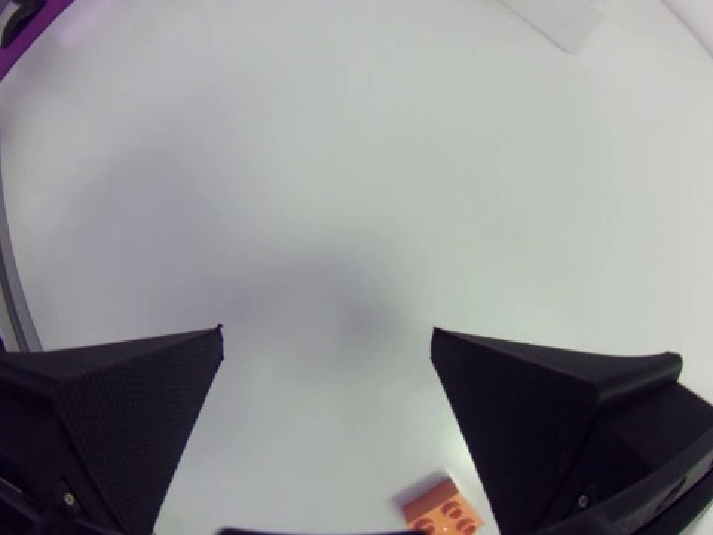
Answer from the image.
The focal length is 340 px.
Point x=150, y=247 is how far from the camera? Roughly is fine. 179 mm.
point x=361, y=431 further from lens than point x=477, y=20 Nope.
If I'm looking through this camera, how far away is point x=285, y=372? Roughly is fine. 166 mm.
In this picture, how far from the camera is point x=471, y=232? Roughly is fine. 175 mm.
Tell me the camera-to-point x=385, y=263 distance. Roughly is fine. 173 mm.
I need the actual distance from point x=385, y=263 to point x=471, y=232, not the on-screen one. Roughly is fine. 50 mm.
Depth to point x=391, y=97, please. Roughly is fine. 189 mm.
